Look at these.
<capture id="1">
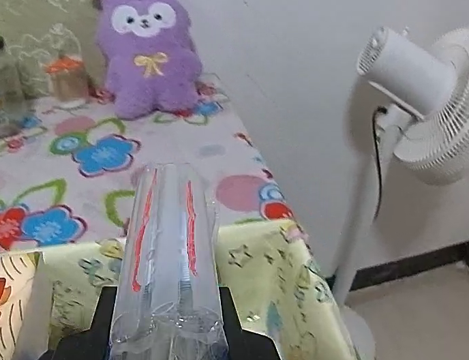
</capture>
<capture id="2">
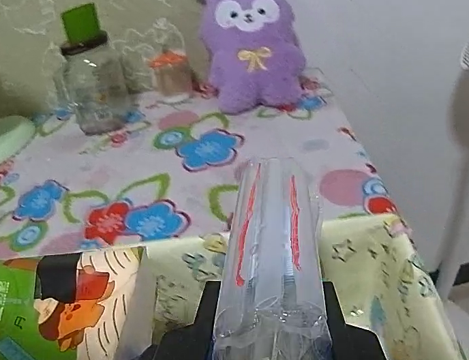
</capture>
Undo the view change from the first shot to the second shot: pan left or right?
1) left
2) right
2)
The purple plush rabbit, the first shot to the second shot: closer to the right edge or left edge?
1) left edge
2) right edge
2)
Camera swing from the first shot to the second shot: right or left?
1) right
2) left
2)
